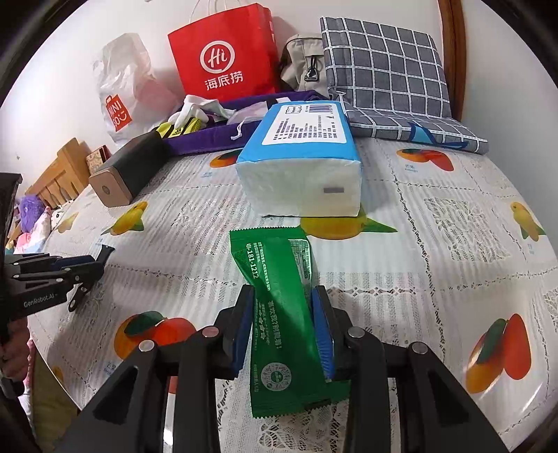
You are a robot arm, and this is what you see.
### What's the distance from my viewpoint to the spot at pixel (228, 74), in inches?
Its depth is about 14.7 in.

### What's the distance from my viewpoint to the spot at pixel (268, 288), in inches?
Its depth is about 4.6 in.

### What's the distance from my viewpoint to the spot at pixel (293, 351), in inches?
Its depth is about 3.7 in.

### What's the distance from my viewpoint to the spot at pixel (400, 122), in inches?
Its depth is about 9.8 in.

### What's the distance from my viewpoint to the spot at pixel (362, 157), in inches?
Its depth is about 9.0 in.

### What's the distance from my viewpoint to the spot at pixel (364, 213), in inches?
Its depth is about 6.7 in.

